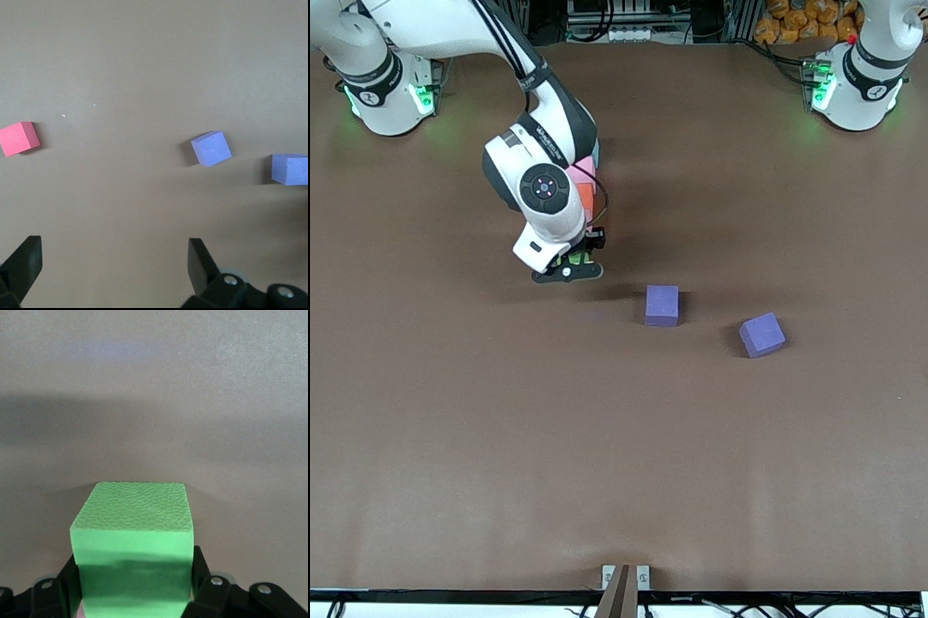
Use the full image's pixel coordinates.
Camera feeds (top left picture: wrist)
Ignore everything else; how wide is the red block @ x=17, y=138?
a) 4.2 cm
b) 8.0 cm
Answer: b
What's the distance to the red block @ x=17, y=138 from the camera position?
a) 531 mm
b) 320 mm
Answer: a
